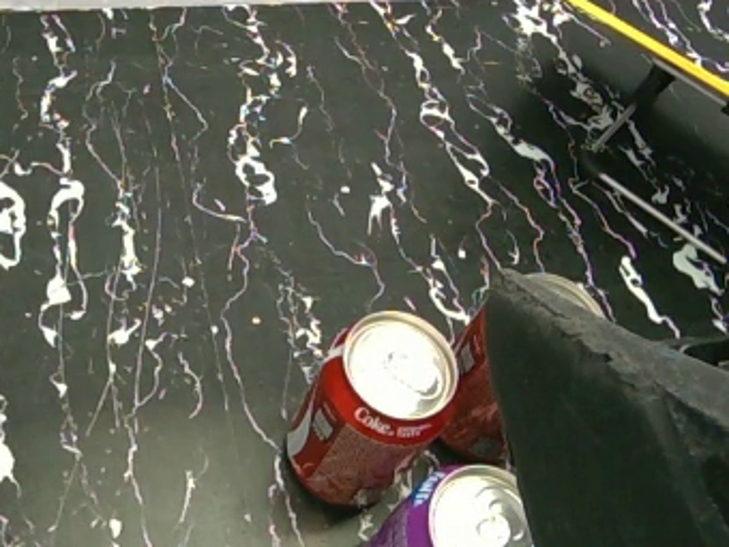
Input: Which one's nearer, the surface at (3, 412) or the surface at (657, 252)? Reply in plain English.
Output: Pretty sure it's the surface at (3, 412).
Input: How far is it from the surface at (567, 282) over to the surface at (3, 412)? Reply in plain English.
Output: Just about 37.0 cm.
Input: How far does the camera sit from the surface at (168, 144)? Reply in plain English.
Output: Estimated at 57.0 cm.
